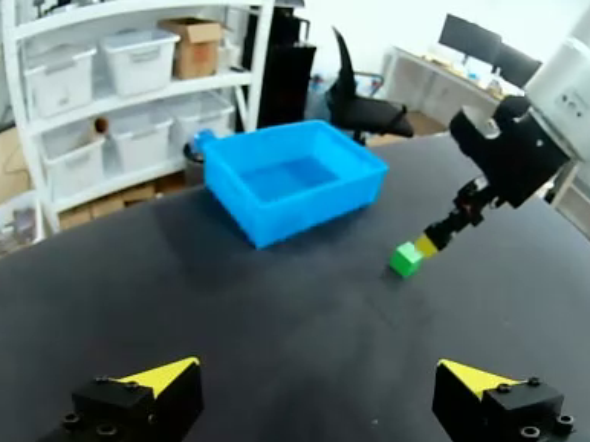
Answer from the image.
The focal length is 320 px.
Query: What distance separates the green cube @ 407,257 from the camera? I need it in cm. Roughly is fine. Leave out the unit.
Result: 40
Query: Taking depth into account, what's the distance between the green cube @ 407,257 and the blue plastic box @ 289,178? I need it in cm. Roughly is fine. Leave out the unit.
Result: 24
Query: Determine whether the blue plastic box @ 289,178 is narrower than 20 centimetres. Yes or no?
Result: No.
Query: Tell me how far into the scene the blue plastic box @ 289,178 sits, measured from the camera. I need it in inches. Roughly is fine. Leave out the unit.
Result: 20
